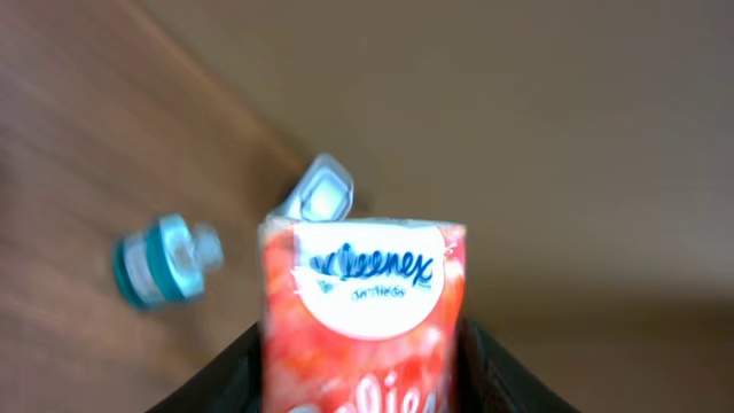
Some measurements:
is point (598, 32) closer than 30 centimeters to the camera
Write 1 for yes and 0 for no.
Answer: 0
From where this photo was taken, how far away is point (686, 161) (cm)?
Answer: The estimated depth of point (686, 161) from the camera is 49.7 centimeters.
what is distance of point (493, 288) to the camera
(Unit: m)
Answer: The camera is separated from point (493, 288) by 0.877 meters.
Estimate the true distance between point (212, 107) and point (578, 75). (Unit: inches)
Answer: As the crow flies, point (212, 107) to point (578, 75) is 19.4 inches.
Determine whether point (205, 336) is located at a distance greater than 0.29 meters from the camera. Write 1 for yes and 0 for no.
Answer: 1
